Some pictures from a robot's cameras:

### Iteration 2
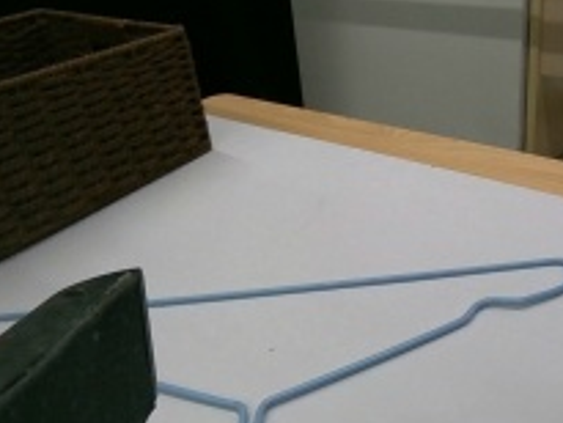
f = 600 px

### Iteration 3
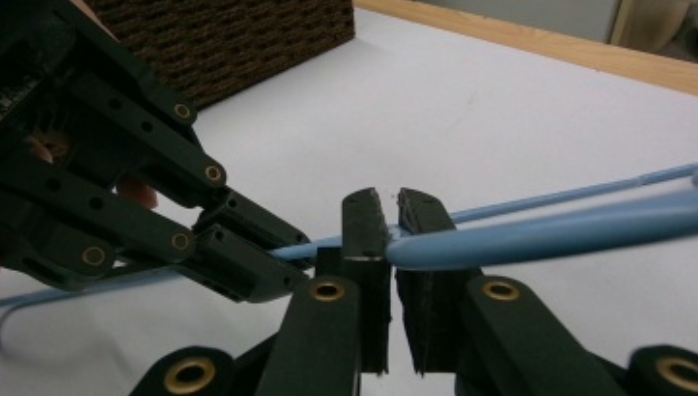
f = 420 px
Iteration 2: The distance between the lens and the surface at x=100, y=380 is 3.0 in.
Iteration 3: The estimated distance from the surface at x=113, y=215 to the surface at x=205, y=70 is 10.3 in.
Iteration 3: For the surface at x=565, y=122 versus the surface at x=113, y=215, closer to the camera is the surface at x=113, y=215.
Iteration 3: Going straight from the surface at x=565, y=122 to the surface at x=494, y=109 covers 1.9 in.
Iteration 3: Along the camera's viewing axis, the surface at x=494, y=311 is 2.5 in out.
